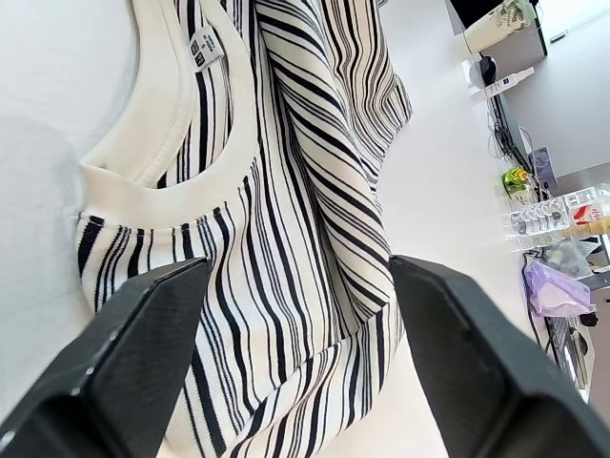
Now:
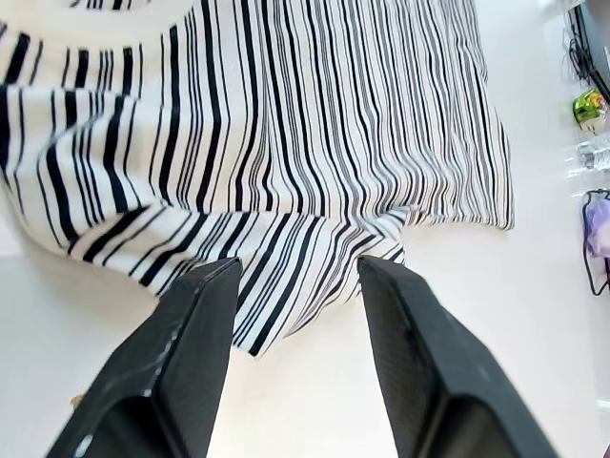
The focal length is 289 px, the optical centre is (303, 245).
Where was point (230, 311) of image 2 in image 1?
on the gripper
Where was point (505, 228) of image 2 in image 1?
hidden
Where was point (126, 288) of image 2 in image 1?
out of view
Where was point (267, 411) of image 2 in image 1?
out of view
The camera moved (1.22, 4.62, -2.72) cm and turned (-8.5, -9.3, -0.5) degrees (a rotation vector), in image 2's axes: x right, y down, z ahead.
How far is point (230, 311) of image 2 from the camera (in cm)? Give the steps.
In image 1: it moves with the camera, so can't triangulate
Depth ≈ 9.2 cm
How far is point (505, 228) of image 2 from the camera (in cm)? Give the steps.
In image 1: hidden, so can't triangulate
Depth ≈ 35.3 cm
